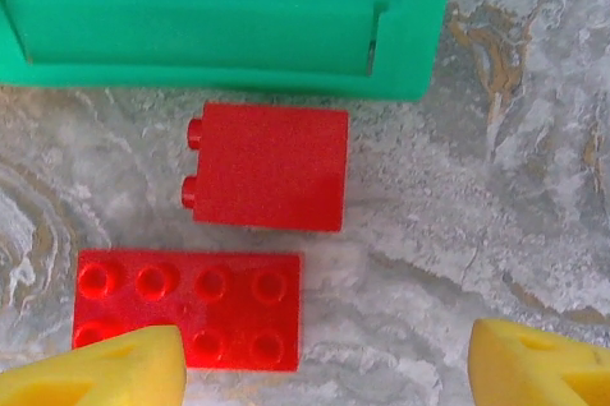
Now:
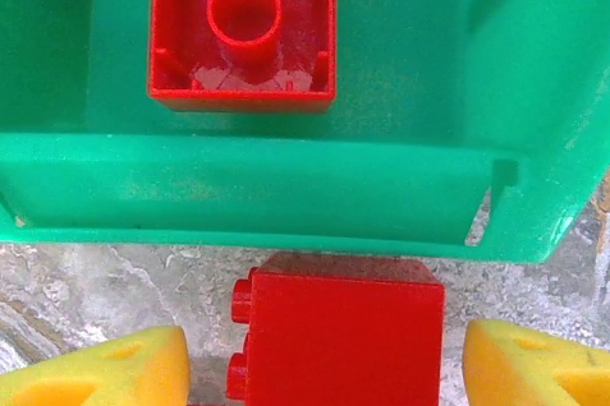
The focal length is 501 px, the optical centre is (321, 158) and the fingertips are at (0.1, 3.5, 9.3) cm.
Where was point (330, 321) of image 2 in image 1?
[261, 138]
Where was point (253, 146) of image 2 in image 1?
out of view
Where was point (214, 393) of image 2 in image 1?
[177, 239]
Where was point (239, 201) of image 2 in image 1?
[196, 41]
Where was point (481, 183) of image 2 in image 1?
[367, 19]
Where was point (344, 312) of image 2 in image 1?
[272, 131]
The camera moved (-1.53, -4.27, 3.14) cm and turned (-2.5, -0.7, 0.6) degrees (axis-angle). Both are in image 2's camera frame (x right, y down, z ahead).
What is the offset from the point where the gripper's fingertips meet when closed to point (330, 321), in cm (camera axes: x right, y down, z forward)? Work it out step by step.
Same point in image 1: (261, 138)
Lens distortion: small
Without the rotation = (261, 138) rotated by (2.5, 0.7, -0.6) degrees = (267, 117)
Parallax in y = 117 - 321 = -204 px
Pixels from centre = 117 - 158 = -41 px
Depth = (focal length * move down - pixels from centre * move ahead) / parallax = (501 * (-4.27) - (-41) * 3.14) / (-204) = (-2139.27 - (-128.74)) / (-204) = -2010.53 / (-204) = 9.9 cm
Right of the camera = (x - centre x) * depth / focal length = (330 - 321) * 9.9 / 501 = 0.2 cm
Down from the camera = (y - centre y) * depth / focal length = (321 - 158) * 9.9 / 501 = 3.2 cm
Offset = (right, down, depth) - fingertips = (0.2, 3.2, 9.9) - (0.1, 3.5, 9.3) = (0.1, -0.3, 0.6) cm
If I closed now, would that point be between the fingertips? maybe
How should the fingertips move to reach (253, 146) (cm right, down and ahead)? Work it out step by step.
Same point in image 1: out of view, so can't triangulate
Depth by eye ~ 8.7 cm
Right of the camera = (x - centre x) * depth / focal length = (253 - 321) * 8.7 / 501 = -1.2 cm
Down from the camera = (y - centre y) * depth / focal length = (146 - 158) * 8.7 / 501 = -0.2 cm
Offset = (right, down, depth) - fingertips = (-1.2, -0.2, 8.7) - (0.1, 3.5, 9.3) = (-1.3, -3.7, -0.6) cm
If I closed now, would that point be between the fingertips? no
